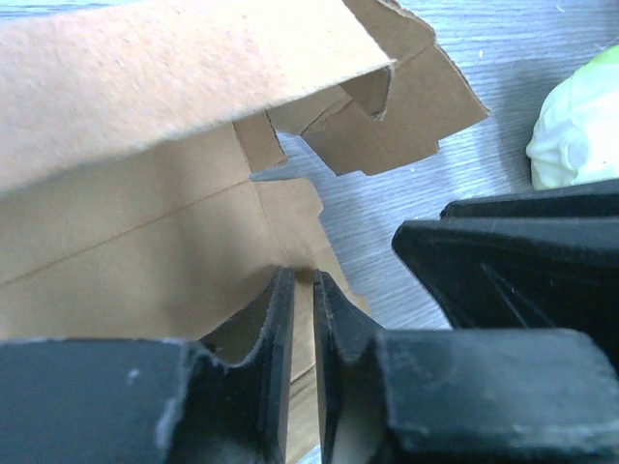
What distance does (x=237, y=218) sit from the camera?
5.82 inches

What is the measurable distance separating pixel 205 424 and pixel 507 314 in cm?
9.3

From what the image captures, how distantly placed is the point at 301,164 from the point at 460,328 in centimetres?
9.0

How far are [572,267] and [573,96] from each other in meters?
0.14

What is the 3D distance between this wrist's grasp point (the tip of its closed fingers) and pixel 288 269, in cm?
0.7

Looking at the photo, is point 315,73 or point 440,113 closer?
point 315,73

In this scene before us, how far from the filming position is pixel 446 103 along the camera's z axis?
0.10 m

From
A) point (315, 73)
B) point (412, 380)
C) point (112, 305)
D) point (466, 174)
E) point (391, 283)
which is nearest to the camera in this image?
point (412, 380)

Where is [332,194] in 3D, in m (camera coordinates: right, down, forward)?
(0.010, -0.017, 0.169)

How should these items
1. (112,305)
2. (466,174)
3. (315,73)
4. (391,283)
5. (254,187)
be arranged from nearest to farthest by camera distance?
(315,73), (112,305), (254,187), (391,283), (466,174)

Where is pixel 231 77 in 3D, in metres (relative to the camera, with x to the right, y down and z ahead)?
(-0.015, -0.029, 0.071)

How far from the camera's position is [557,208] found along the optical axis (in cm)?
11.5

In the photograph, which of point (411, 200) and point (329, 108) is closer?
point (329, 108)

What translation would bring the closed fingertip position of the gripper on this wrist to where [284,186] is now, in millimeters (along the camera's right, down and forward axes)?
(-7, -38, 8)

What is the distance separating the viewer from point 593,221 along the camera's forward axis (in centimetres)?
8.9

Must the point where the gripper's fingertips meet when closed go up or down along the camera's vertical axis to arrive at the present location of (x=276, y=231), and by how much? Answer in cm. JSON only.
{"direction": "up", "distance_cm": 1.9}

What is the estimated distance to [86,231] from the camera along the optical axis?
12.4cm

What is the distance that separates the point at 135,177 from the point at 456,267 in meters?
0.11

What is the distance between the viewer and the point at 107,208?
128mm

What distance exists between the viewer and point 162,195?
0.14 m

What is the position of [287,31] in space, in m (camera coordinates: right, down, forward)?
(-0.004, -0.040, 0.074)

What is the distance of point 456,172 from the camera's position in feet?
0.67

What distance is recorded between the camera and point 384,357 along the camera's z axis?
35 millimetres

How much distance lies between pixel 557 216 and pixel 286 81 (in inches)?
3.72

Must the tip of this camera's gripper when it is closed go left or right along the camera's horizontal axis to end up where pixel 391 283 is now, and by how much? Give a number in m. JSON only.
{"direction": "right", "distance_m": 0.042}
